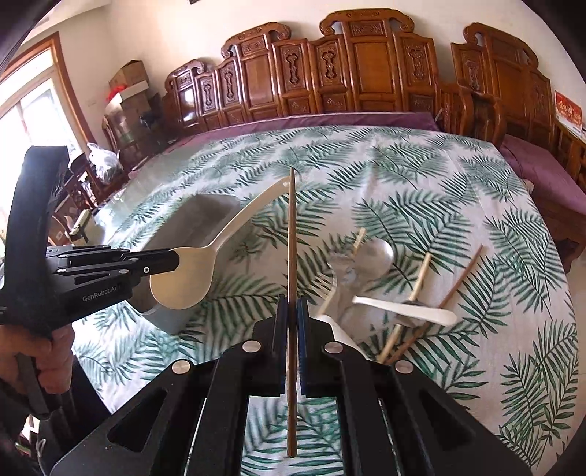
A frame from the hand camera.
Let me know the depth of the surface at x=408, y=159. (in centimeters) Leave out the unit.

38.6

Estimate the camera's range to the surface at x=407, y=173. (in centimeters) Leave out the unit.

35.5

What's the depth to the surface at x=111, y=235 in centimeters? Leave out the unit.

48.0

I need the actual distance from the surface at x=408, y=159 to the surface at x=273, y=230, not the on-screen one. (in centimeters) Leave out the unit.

30.7

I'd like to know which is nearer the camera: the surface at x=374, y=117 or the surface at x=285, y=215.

surface at x=285, y=215

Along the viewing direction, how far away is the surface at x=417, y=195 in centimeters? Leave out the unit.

30.9

